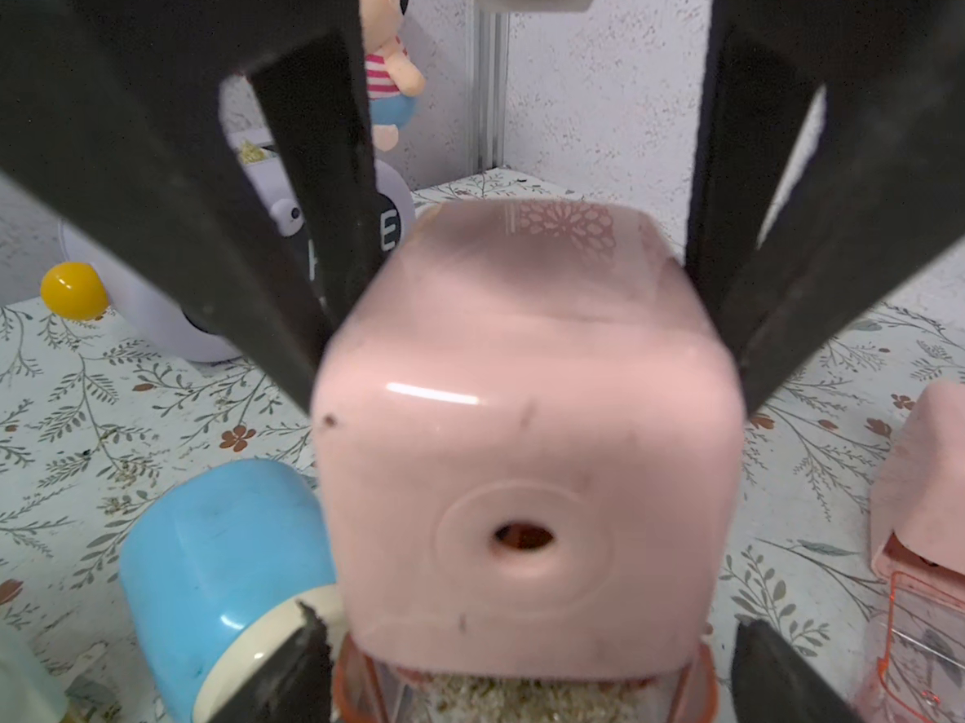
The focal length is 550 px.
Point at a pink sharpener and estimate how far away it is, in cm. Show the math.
Position in the image: (528, 496)
Endpoints: (325, 518), (730, 518)
Apparent size = 730 - 325 = 405 px
Real size ~ 4.9 cm
Depth = focal length * real size / apparent size = 550 * 4.9 / 405 = 6.7 cm
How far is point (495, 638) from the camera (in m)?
0.075
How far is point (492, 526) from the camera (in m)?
0.065
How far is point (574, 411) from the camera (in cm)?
5.9
